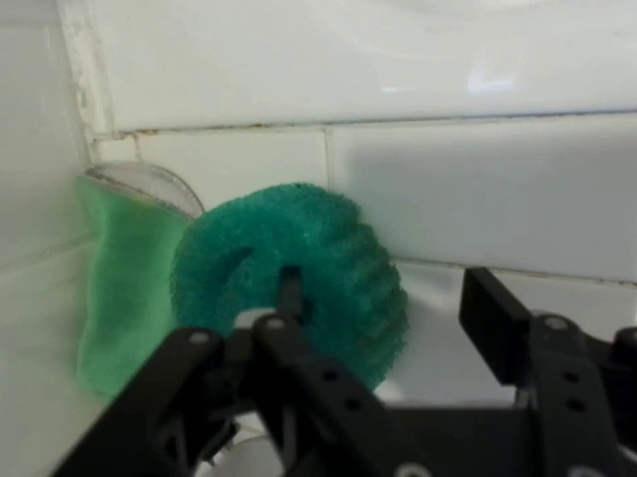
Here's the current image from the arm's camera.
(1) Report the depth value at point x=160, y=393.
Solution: 9.5 centimeters.
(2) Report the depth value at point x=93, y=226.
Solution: 24.5 centimeters.
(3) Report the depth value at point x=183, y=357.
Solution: 10.7 centimeters.
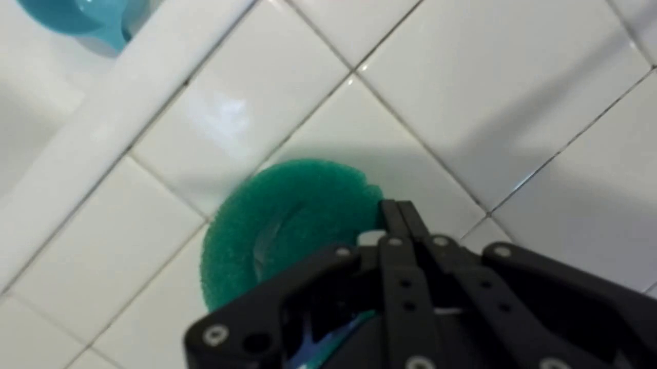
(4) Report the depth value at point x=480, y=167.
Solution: 20.5 centimeters.
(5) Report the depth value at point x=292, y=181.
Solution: 16.3 centimeters.
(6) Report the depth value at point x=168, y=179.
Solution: 20.1 centimeters.
